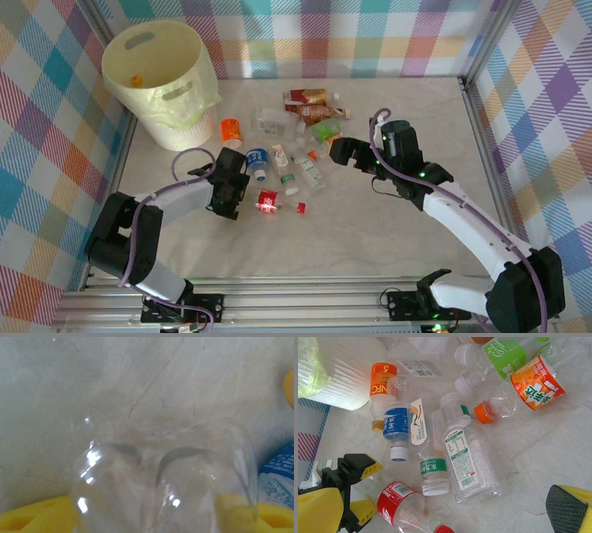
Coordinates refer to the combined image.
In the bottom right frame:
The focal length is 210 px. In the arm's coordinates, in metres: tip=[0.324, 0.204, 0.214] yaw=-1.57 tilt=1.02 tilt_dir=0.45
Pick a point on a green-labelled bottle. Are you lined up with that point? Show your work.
Green-labelled bottle: pixel (512, 350)
Where the gripper would land if lowered vertically: (542, 504)
Error right in the picture ≈ 0.010 m (measured in the arm's xy plane; from this camera angle, the point appears left of the landing spot)
Error up in the picture ≈ 0.182 m
Picture right, in the arm's axes = (cos(yaw), sin(yaw)) = (cos(-1.57), sin(-1.57)) = (0.001, -1.000)
Picture up, in the arm's axes = (-sin(yaw), cos(yaw)) = (1.000, 0.001)
Move = error right × picture right + error up × picture up = 0.010 × (0.001, -1.000) + 0.182 × (1.000, 0.001) = (0.182, -0.010) m
Target = tip + move = (0.324, 0.204) + (0.182, -0.010) = (0.506, 0.194) m
Distance to move = √(0.182² + (-0.010)²) = 0.182 m
Lined up (within 0.02 m)? 0.182 ≥ 0.02, so no
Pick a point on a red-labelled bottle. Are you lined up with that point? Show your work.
Red-labelled bottle: pixel (399, 505)
Where the gripper would land if lowered vertically: (542, 504)
Error right in the picture ≈ -0.182 m
Error up in the picture ≈ 0.001 m
Picture right, in the arm's axes = (cos(yaw), sin(yaw)) = (cos(-1.57), sin(-1.57)) = (0.001, -1.000)
Picture up, in the arm's axes = (-sin(yaw), cos(yaw)) = (1.000, 0.001)
Move = error right × picture right + error up × picture up = -0.182 × (0.001, -1.000) + 0.001 × (1.000, 0.001) = (0.001, 0.182) m
Target = tip + move = (0.324, 0.204) + (0.001, 0.182) = (0.325, 0.386) m
Distance to move = √(0.001² + 0.182²) = 0.182 m
Lined up (within 0.02 m)? 0.182 ≥ 0.02, so no
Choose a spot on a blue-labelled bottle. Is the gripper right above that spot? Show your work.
Blue-labelled bottle: pixel (397, 424)
Where the gripper would land if lowered vertically: (542, 504)
Error right in the picture ≈ -0.199 m
Error up in the picture ≈ 0.133 m
Picture right, in the arm's axes = (cos(yaw), sin(yaw)) = (cos(-1.57), sin(-1.57)) = (0.001, -1.000)
Picture up, in the arm's axes = (-sin(yaw), cos(yaw)) = (1.000, 0.001)
Move = error right × picture right + error up × picture up = -0.199 × (0.001, -1.000) + 0.133 × (1.000, 0.001) = (0.133, 0.199) m
Target = tip + move = (0.324, 0.204) + (0.133, 0.199) = (0.457, 0.403) m
Distance to move = √(0.133² + 0.199²) = 0.239 m
Lined up (within 0.02 m)? 0.239 ≥ 0.02, so no
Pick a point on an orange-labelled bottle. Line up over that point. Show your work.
Orange-labelled bottle: pixel (382, 381)
Where the gripper would land if lowered vertically: (542, 504)
Error right in the picture ≈ -0.259 m
Error up in the picture ≈ 0.247 m
Picture right, in the arm's axes = (cos(yaw), sin(yaw)) = (cos(-1.57), sin(-1.57)) = (0.001, -1.000)
Picture up, in the arm's axes = (-sin(yaw), cos(yaw)) = (1.000, 0.001)
Move = error right × picture right + error up × picture up = -0.259 × (0.001, -1.000) + 0.247 × (1.000, 0.001) = (0.247, 0.259) m
Target = tip + move = (0.324, 0.204) + (0.247, 0.259) = (0.571, 0.463) m
Distance to move = √(0.247² + 0.259²) = 0.358 m
Lined up before moving (within 0.02 m)? 0.358 ≥ 0.02, so no
